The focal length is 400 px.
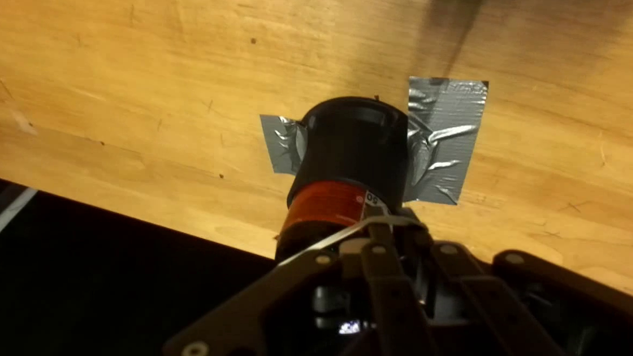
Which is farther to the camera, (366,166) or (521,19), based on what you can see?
(366,166)

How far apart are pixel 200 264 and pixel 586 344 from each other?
76.9cm

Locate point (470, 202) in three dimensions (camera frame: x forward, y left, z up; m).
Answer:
(0.332, -0.129, -0.020)

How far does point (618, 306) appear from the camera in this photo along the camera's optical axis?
9.9cm

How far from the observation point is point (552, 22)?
209mm

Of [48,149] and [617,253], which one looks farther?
[48,149]

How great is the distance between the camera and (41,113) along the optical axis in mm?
415

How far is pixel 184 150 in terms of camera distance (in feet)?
1.29

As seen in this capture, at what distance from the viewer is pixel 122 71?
0.33 m

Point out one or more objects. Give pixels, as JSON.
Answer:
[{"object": "pale band", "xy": [350, 229]}]

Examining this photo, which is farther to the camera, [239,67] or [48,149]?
[48,149]

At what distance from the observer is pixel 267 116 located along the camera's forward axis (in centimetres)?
32.5

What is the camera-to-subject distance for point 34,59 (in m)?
0.35

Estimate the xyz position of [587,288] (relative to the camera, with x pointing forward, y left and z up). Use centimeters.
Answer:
(10.6, -7.3, -3.0)

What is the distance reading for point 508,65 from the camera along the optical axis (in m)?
0.23

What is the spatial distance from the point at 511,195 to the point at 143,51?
0.31 metres

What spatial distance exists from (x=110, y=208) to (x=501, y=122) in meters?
0.51

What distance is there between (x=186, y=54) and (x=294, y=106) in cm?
8.8
